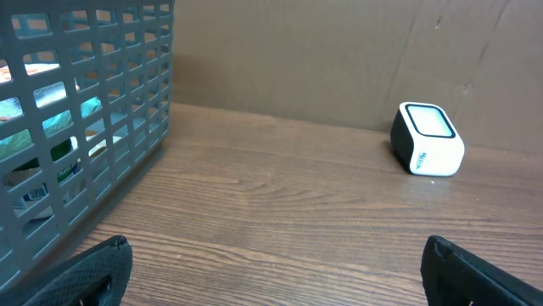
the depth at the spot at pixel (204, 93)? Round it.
64 centimeters
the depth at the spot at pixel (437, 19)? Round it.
50 centimeters
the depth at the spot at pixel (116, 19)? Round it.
25 centimeters
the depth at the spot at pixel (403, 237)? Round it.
34 centimeters
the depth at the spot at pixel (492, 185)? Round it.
47 centimeters
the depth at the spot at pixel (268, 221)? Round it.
34 centimeters
